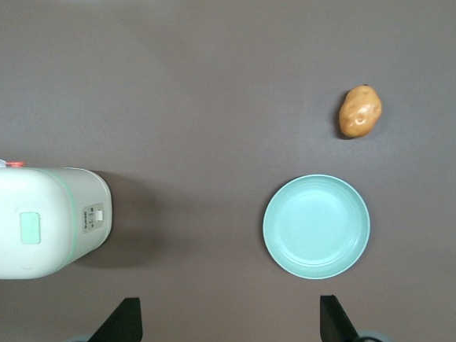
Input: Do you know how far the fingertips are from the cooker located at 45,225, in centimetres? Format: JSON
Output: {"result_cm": 38}
